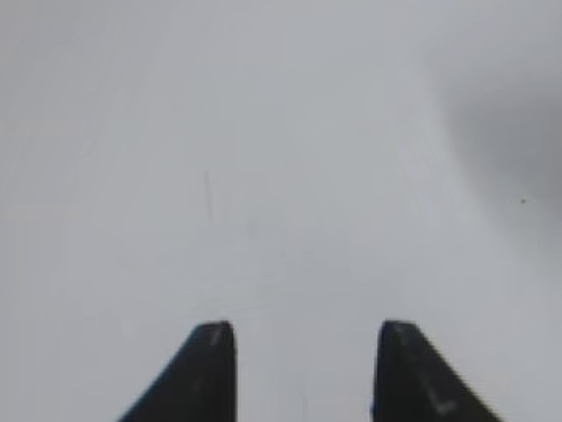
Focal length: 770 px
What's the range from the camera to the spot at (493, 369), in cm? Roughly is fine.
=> 39 cm.
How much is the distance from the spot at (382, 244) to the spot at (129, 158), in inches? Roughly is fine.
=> 7 in.
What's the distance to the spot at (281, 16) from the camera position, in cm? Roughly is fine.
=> 59 cm.
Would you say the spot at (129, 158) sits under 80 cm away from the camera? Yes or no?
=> Yes.
